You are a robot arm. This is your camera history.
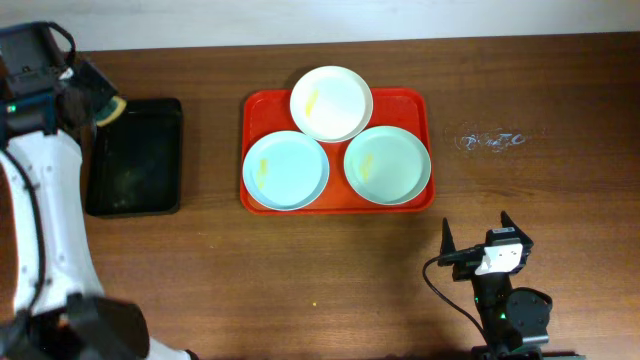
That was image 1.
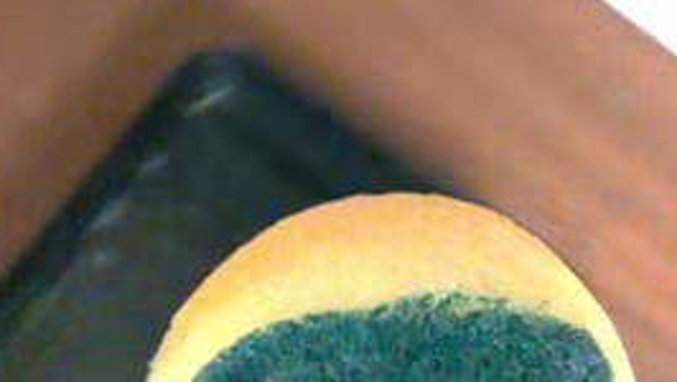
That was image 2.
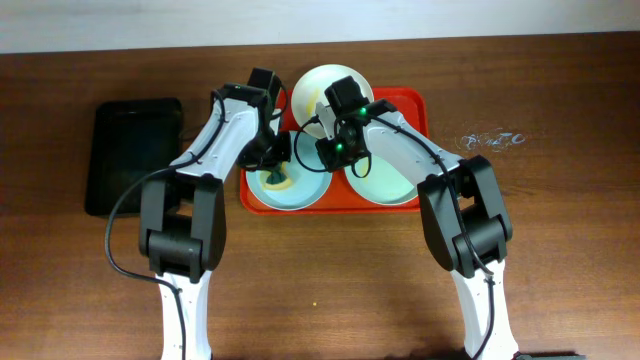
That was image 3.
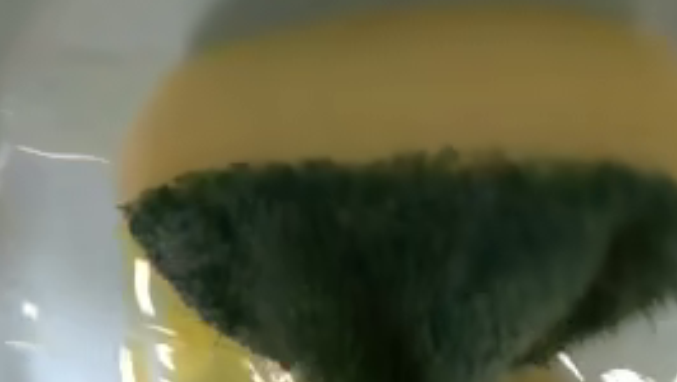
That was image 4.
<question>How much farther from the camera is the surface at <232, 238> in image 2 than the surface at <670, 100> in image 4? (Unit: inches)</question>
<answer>11.0 inches</answer>
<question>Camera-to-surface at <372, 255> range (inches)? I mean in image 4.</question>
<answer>3.4 inches</answer>
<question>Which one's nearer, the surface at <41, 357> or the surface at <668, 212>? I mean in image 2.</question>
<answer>the surface at <41, 357></answer>
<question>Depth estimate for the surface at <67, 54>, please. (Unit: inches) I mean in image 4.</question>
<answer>3.6 inches</answer>
